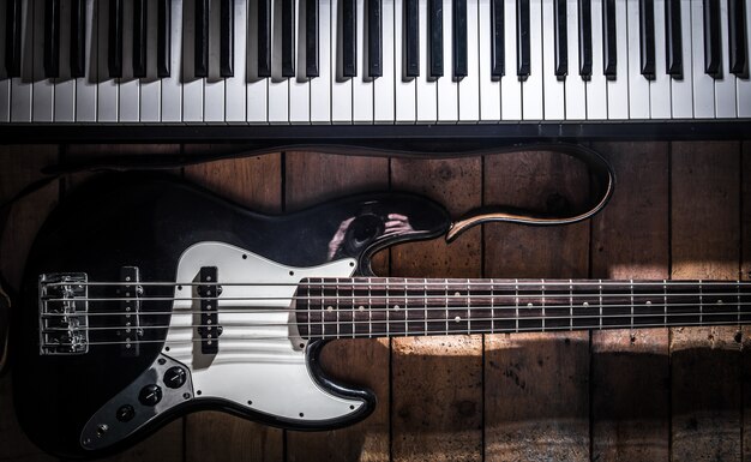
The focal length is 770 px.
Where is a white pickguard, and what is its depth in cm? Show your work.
Position in the image: (253, 336)
Endpoints: (193, 245), (308, 420)
Size in pixels = sqrt((308 - 193)^2 + (420 - 245)^2) = 209 px
Real size ≈ 23.0 cm
Distance = focal length * real size / size in pixels = 770 * 23.0 / 209 = 84.7 cm
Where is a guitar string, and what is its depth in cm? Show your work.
Position in the image: (400, 298)
Endpoints: (40, 298), (750, 293)
Size in pixels = sqrt((750 - 40)^2 + (298 - 293)^2) = 710 px
Real size ≈ 77.5 cm
Distance = focal length * real size / size in pixels = 770 * 77.5 / 710 = 84.0 cm
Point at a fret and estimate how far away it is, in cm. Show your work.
Position in the image: (516, 303)
Endpoints: (516, 280), (517, 331)
Size in pixels = sqrt((517 - 516)^2 + (331 - 280)^2) = 51 px
Real size ≈ 5.7 cm
Distance = focal length * real size / size in pixels = 770 * 5.7 / 51 = 86.1 cm
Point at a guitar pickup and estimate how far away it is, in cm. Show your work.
Position in the image: (130, 311)
Endpoints: (130, 267), (130, 357)
Size in pixels = 357 - 267 = 90 px
Real size ≈ 9.7 cm
Distance = focal length * real size / size in pixels = 770 * 9.7 / 90 = 83.0 cm
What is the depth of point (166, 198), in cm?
84.8
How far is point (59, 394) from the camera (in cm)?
83.4
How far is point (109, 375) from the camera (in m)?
0.835
